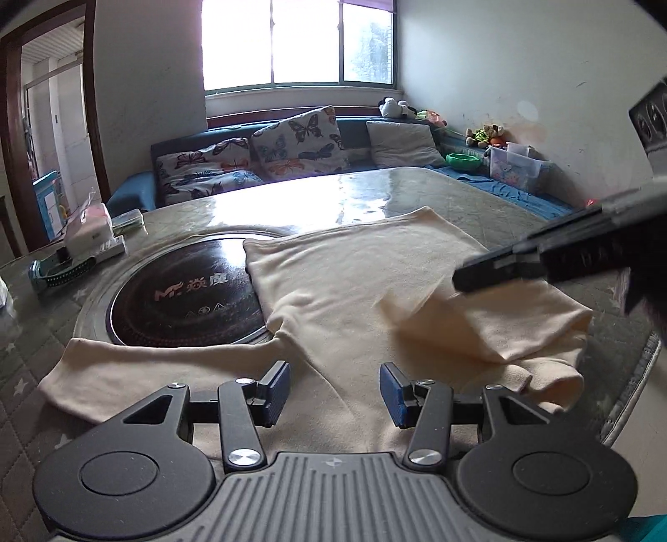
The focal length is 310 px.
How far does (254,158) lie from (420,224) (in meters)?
1.704

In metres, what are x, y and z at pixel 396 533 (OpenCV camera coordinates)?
(0.010, 0.039, 0.038)

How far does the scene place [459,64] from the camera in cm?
196.0

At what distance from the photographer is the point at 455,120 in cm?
228.1

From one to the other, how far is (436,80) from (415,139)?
867 mm

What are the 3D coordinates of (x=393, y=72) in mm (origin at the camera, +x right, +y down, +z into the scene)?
(618, -2351, 2642)

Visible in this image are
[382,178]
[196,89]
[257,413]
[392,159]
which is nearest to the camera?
[257,413]

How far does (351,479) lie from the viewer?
0.051m

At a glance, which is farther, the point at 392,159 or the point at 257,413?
the point at 392,159

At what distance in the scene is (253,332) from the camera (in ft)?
0.842

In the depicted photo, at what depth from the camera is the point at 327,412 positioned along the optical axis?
0.179 meters

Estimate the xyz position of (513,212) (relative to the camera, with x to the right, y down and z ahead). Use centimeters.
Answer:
(33.8, -15.3, 50.4)

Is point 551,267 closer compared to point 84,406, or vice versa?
point 551,267

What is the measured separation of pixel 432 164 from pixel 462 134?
1.811 ft

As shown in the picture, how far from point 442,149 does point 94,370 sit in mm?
2695

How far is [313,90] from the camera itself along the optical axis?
2.398 metres

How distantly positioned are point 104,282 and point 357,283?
0.322 meters

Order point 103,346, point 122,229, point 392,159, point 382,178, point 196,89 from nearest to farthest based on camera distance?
point 103,346
point 122,229
point 382,178
point 196,89
point 392,159

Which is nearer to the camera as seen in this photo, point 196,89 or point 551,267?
point 551,267

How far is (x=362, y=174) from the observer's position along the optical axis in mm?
667

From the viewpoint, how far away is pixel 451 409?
88 millimetres

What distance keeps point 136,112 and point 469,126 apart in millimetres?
2544

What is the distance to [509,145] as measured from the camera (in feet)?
5.553
